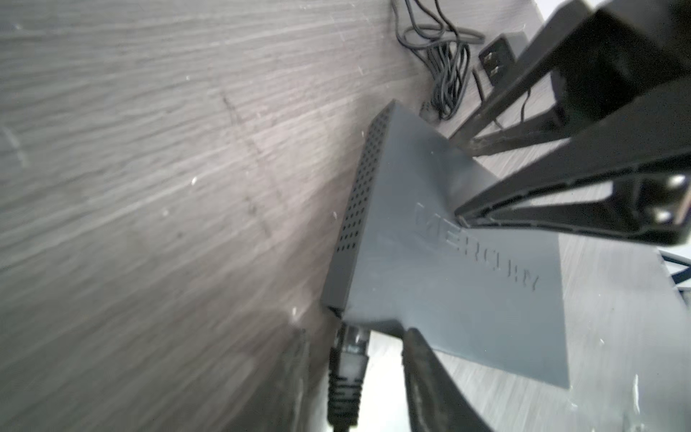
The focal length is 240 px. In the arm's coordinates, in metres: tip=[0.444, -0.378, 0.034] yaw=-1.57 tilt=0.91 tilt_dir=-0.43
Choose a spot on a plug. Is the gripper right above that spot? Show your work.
Plug: at (346, 366)
Spot straight below the gripper: (351, 345)
Offset right in the picture ≈ -0.011 m
Offset up in the picture ≈ -0.003 m
Picture right, in the arm's axes = (cos(yaw), sin(yaw)) = (cos(-1.57), sin(-1.57)) = (0.001, -1.000)
Picture up, in the arm's axes = (-sin(yaw), cos(yaw)) = (1.000, 0.001)
Move = offset right · picture right + offset up · picture up = -0.011 · (0.001, -1.000) + (-0.003) · (1.000, 0.001) = (-0.003, 0.011) m
New position = tip + move = (0.444, -0.378) + (-0.003, 0.011) = (0.441, -0.367) m
Length of the move = √((-0.003)² + 0.011²) = 0.011 m
Lined up (within 0.02 m)? 0.011 < 0.02, so yes
